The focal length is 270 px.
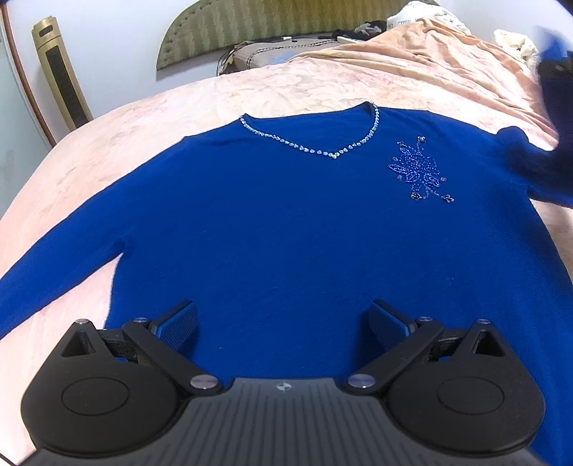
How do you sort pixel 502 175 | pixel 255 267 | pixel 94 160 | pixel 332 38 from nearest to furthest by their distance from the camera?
pixel 255 267, pixel 502 175, pixel 94 160, pixel 332 38

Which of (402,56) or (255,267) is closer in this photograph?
(255,267)

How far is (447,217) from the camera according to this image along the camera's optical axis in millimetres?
192

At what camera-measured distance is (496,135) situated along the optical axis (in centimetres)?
25.9

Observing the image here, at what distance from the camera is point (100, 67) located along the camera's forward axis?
2.995ft

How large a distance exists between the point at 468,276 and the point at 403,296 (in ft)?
0.182

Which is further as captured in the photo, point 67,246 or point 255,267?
point 67,246

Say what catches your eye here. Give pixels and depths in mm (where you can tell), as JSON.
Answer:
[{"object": "beaded flower motif", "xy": [419, 172], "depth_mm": 232}, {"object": "olive headboard", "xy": [271, 25], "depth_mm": 1086}, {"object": "gold tower fan", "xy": [60, 75]}, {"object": "blue sweater", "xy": [286, 222], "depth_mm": 208}, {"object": "pillow", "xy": [258, 55], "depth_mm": 854}, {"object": "pink bedspread", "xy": [294, 85], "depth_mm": 443}]

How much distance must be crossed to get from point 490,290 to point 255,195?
0.205 m

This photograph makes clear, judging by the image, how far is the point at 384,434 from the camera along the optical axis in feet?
0.134

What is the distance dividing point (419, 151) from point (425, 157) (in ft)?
0.042

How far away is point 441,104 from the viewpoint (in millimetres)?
342

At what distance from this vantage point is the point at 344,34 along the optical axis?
36.27 inches

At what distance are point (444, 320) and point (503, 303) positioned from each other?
53 millimetres

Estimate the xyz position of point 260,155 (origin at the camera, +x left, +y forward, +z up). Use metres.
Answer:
(0.027, 0.273, 0.088)

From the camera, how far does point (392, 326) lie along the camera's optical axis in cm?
10.4

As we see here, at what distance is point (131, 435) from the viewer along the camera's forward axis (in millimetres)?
37

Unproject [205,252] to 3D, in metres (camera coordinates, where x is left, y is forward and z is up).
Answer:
(0.062, 0.198, -0.010)
